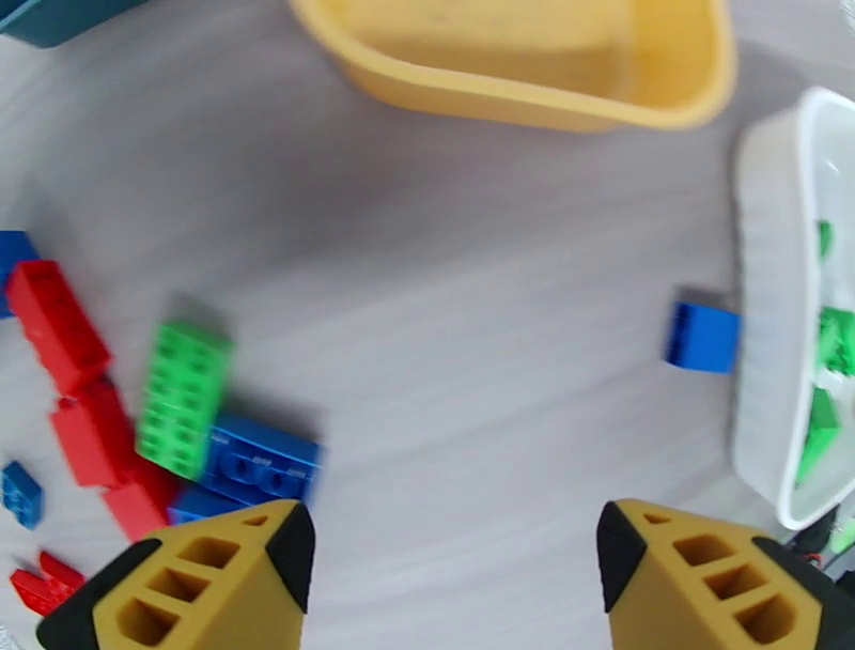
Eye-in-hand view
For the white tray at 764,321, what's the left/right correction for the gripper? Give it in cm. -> Approximately 16.2 centimeters right.
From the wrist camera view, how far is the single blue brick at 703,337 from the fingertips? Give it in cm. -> roughly 16.9 centimeters
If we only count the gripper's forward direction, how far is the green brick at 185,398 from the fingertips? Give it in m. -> That'd be 0.065 meters.
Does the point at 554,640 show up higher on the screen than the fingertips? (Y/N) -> N.
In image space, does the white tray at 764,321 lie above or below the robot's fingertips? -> In the shot, the white tray at 764,321 is above the robot's fingertips.
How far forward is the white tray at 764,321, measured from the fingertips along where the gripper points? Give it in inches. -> That'd be 3.9 inches.
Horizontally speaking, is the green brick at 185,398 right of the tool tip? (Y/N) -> N
